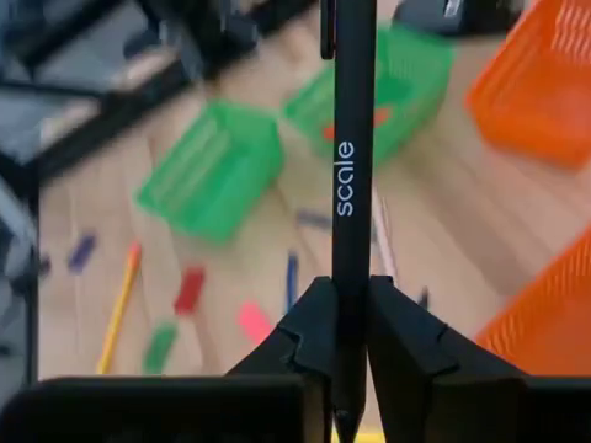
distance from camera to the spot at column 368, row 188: 99 mm.
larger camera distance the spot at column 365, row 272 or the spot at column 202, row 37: The spot at column 202, row 37.
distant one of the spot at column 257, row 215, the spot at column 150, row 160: The spot at column 150, row 160.
